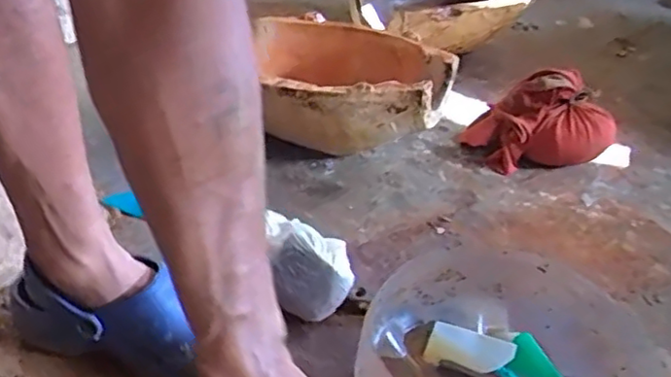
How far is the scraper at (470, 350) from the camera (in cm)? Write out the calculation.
Opposite edges: (429, 335), (513, 359)
Physical size ≈ 8.7 cm
Size in pixels = √((513 - 429)² + (359 - 335)²) = 87 px
Focal length ≈ 640 px
Depth = focal length × physical size / size in pixels = 640 × 8.7 / 87 = 64.0 cm
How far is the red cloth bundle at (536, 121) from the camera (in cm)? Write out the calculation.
Opposite edges: (490, 168), (591, 91)
Physical size ≈ 19.6 cm
Size in pixels = √((591 - 490)² + (168 - 91)²) = 127 px
Depth = focal length × physical size / size in pixels = 640 × 19.6 / 127 = 98.8 cm
